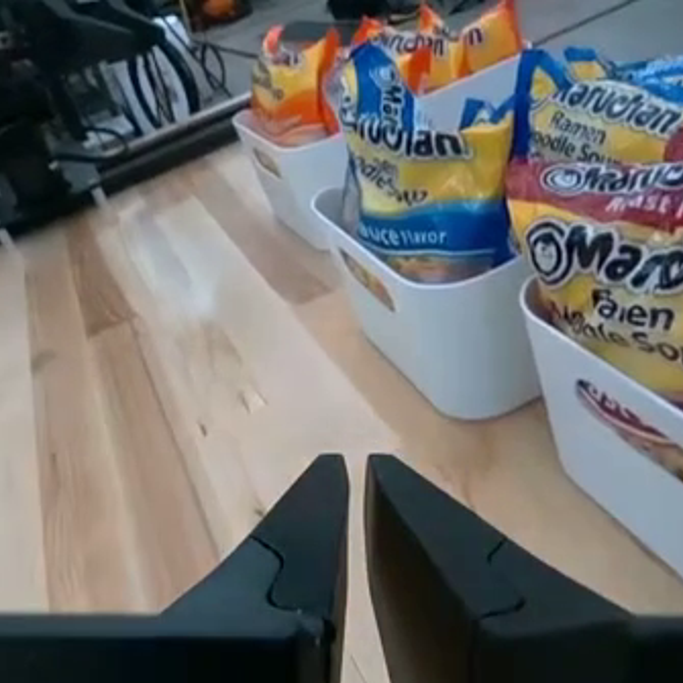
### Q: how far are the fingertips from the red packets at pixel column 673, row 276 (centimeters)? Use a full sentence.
Measured at the fingertips, my distance to the red packets at pixel column 673, row 276 is 12.0 cm.

